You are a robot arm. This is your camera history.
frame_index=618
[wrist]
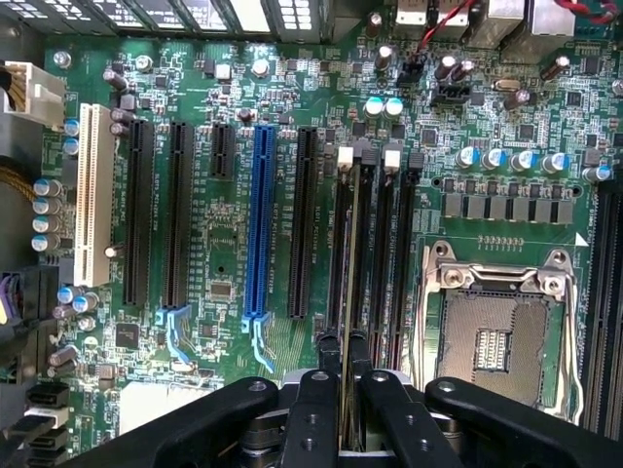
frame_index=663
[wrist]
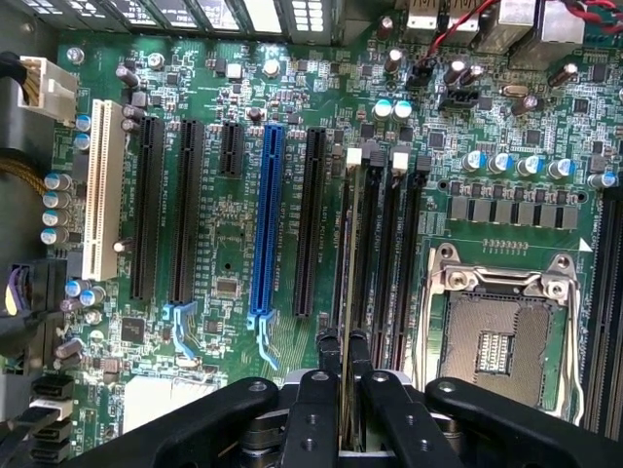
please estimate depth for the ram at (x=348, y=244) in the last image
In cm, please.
18.8 cm
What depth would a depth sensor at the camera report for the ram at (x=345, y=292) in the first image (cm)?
18.7 cm
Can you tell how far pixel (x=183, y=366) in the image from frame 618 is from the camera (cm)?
19.5 cm
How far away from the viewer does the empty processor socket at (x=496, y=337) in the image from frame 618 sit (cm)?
18.5 cm
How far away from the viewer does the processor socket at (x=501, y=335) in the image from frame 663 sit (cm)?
18.7 cm
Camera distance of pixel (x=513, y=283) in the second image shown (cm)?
18.5 cm
